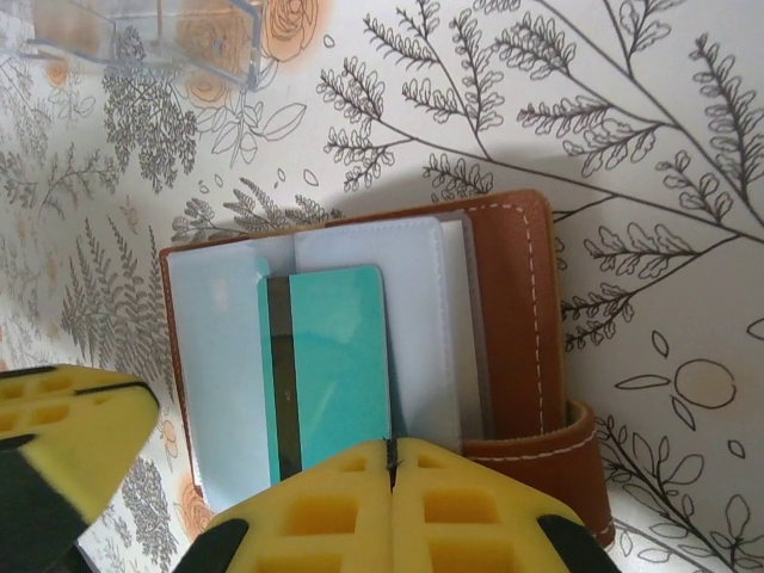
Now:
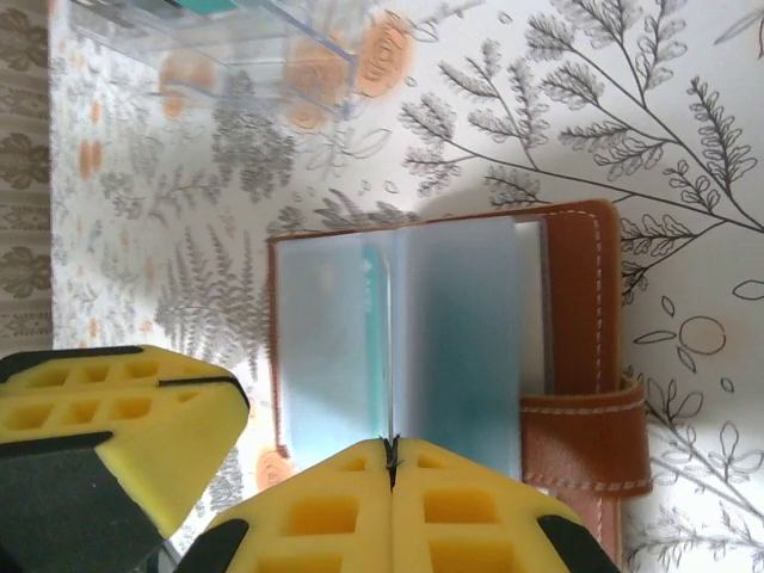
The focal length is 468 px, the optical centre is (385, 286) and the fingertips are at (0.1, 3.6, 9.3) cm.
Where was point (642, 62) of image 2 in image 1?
[628, 14]
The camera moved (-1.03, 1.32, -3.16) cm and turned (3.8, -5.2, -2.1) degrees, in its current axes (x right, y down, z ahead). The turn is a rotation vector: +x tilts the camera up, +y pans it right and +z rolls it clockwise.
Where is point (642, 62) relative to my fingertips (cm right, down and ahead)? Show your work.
Match in image 1: (628, 14)
Lens distortion: small
Corrected for the turn = (628, 14) rotated by (-3.8, 5.2, 2.1) degrees = (684, 51)
Parallax in x = 684 - 642 = 42 px
Pixels from centre = 684 - 385 = 299 px
Depth = (focal length · move right - pixels from centre · move ahead) / parallax = (468 · (-1.03) - 299 · (-3.16)) / 42 = (-482.04 - (-944.84)) / 42 = 462.8 / 42 = 11.0 cm
Right of the camera = (x - centre x) · depth / focal length = (642 - 385) · 11.0 / 468 = 6.0 cm
Down from the camera = (y - centre y) · depth / focal length = (62 - 286) · 11.0 / 468 = -5.3 cm
Offset = (right, down, depth) - fingertips = (6.0, -5.3, 11.0) - (0.1, 3.6, 9.3) = (5.9, -8.9, 1.7) cm
Between the fingers? no
